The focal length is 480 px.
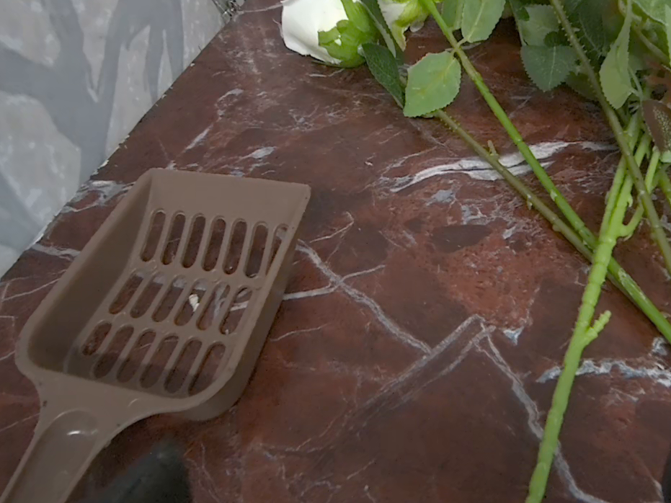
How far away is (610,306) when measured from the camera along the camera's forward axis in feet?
0.61

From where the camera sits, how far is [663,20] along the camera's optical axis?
200mm

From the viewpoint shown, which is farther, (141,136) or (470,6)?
(141,136)

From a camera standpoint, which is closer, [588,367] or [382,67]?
[588,367]

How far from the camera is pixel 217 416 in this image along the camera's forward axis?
19.7 cm

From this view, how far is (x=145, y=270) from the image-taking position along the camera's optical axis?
0.24 meters

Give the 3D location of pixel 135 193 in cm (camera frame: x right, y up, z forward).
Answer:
(-9.2, 2.8, 25.2)

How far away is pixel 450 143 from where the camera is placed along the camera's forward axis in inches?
10.24

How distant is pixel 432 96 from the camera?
0.848 feet

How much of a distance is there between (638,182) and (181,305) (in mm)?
206

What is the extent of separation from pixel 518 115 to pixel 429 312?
131 mm

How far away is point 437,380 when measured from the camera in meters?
0.19

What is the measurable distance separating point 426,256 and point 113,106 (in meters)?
0.28

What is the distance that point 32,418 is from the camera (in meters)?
0.22

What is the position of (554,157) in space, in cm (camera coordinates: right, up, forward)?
(11.8, 4.7, 23.9)

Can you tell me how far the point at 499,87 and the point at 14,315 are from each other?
271 mm

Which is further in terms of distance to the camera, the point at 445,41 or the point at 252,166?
the point at 445,41

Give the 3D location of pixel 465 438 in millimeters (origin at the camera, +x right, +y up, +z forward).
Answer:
(48, -61, 174)

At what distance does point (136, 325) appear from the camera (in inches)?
9.03

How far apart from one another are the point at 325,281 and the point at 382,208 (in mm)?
46

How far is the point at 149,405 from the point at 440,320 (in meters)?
0.11

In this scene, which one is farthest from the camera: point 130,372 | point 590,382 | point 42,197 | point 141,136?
point 42,197

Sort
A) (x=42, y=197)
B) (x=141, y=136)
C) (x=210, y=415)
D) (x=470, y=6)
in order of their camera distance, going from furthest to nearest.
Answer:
(x=42, y=197), (x=141, y=136), (x=470, y=6), (x=210, y=415)
